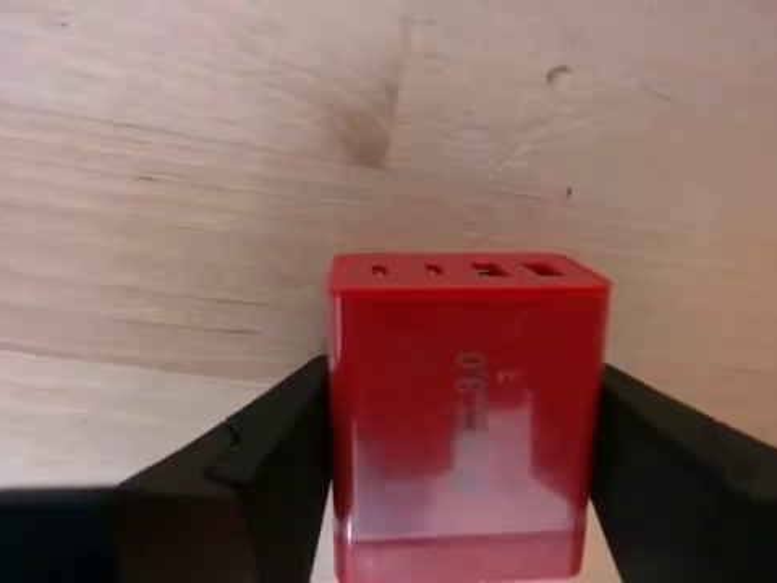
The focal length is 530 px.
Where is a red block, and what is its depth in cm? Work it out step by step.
Pixel: (470, 412)
Opposite edges: (332, 417), (594, 417)
Apparent span = 594 - 332 = 262 px
Physical span ≈ 4.1 cm
Depth = focal length · physical span / apparent span = 530 · 4.1 / 262 = 8.3 cm
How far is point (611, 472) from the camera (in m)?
0.09
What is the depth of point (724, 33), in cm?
8.8
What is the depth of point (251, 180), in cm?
8.7
